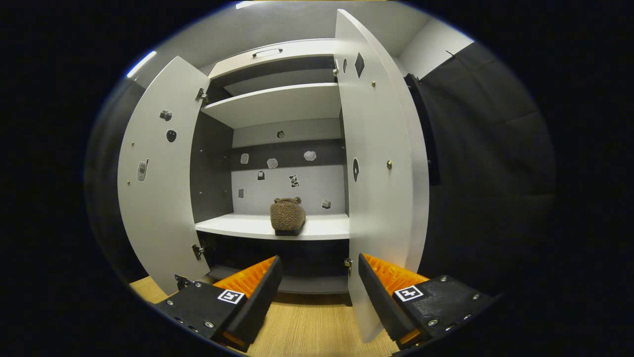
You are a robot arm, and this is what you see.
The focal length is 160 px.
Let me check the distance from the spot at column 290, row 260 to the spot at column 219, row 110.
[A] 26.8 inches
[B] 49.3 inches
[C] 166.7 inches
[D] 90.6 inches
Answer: A
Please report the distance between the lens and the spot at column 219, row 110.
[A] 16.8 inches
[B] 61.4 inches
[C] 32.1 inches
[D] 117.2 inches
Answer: A
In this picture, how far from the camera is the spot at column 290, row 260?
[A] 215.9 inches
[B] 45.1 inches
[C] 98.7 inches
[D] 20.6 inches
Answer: D
